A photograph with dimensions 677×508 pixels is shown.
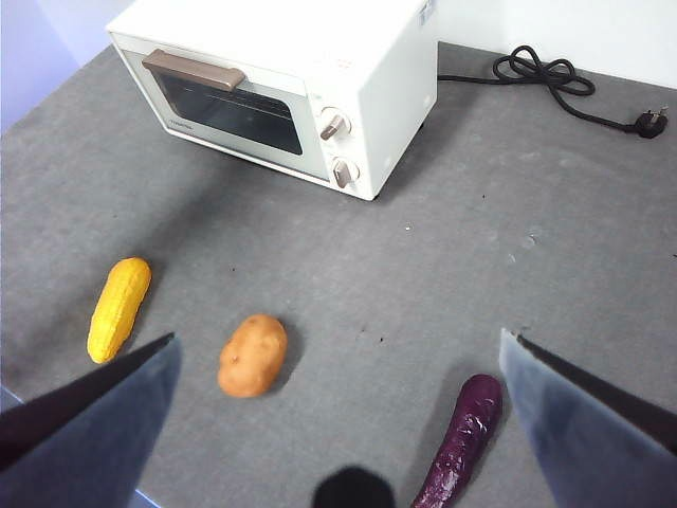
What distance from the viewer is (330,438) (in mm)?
488

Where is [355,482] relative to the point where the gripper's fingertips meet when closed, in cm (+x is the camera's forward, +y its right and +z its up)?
(33.0, 0.9, -19.6)

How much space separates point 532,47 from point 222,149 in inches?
19.46

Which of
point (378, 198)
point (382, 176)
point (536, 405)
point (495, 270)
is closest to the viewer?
point (536, 405)

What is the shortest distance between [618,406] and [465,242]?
52.6 centimetres

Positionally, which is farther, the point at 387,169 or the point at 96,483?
the point at 387,169

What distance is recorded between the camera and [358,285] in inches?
22.71

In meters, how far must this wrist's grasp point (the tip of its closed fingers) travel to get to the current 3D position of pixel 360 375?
0.399

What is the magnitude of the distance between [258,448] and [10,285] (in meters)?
0.426

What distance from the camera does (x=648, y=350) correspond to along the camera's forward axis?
0.489 m

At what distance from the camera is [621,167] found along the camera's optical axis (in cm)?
61.6

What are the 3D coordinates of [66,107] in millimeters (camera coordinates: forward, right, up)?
(844, -494, 256)

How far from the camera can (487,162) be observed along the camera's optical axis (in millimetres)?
651

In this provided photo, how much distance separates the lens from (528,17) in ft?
2.289

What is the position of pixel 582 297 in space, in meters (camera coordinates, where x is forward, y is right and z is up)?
(0.529, 0.260, -0.050)

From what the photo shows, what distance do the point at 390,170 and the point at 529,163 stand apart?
0.187 m

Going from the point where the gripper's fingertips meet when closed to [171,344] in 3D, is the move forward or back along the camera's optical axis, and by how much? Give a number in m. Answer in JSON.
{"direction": "back", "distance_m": 0.033}

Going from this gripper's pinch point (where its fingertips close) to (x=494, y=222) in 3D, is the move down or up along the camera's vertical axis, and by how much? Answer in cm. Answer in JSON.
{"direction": "up", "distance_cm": 6.4}

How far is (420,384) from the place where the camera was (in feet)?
1.654

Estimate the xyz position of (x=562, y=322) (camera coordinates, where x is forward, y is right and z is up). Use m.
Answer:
(0.518, 0.232, -0.075)

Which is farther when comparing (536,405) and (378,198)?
(378,198)

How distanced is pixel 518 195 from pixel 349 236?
224 mm

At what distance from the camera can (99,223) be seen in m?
0.685

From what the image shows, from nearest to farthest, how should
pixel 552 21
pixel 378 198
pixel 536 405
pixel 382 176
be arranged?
pixel 536 405 < pixel 382 176 < pixel 378 198 < pixel 552 21

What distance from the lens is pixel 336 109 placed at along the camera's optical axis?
498mm
